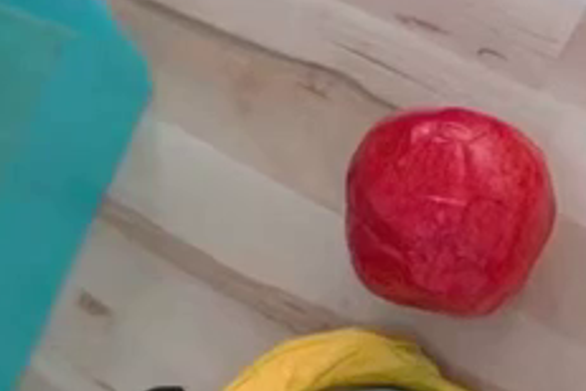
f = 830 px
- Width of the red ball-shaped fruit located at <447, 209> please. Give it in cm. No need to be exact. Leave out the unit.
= 7
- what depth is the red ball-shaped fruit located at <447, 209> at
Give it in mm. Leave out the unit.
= 276
